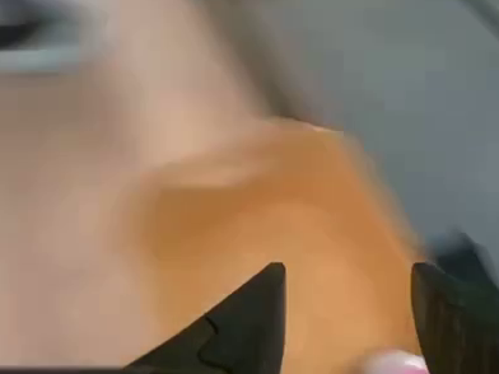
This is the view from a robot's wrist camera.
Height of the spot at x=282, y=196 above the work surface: 0.7 in.
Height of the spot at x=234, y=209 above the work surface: 0.8 in.
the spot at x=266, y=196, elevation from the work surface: 0.8 in.
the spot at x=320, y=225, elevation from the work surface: 0.0 in.
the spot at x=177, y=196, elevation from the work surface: 2.4 in.
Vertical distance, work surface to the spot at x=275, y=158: 2.2 in.
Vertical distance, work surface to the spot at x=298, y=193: 0.6 in.
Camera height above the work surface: 11.4 in.
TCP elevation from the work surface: 7.3 in.
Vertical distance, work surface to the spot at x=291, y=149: 2.4 in.
